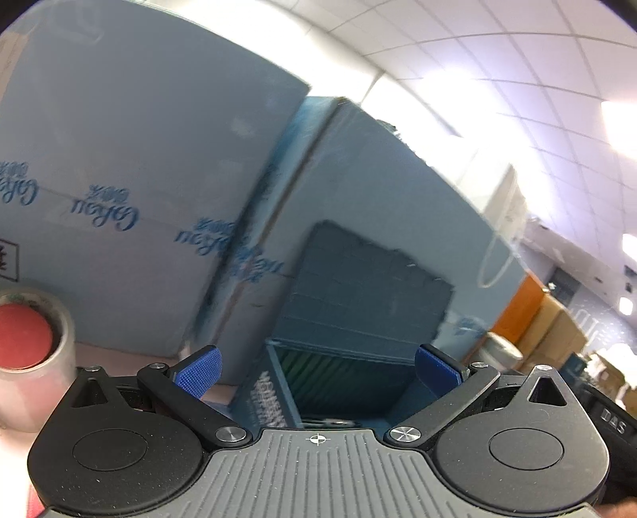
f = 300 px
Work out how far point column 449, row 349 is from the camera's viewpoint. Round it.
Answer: The depth is 43 centimetres.
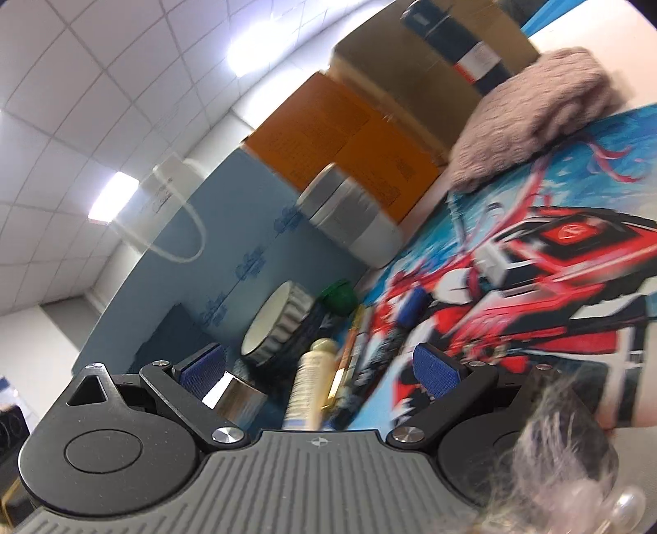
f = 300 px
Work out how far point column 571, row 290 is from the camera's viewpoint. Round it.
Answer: The depth is 12 centimetres.
